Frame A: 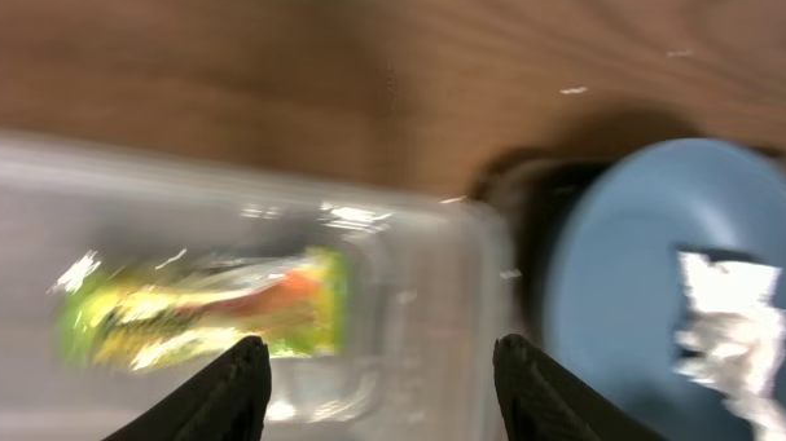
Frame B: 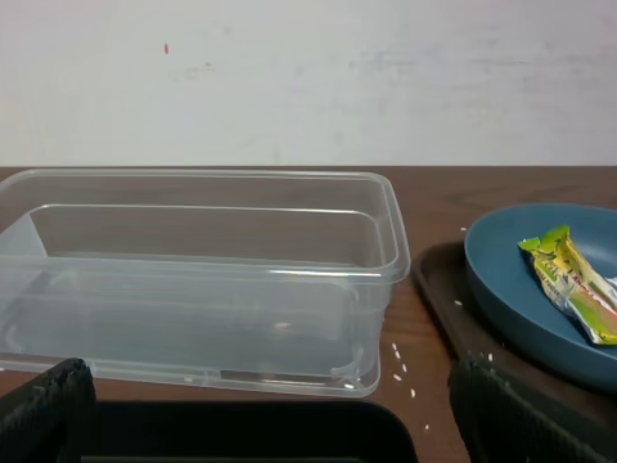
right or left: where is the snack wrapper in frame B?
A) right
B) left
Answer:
A
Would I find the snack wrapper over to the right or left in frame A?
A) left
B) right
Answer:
A
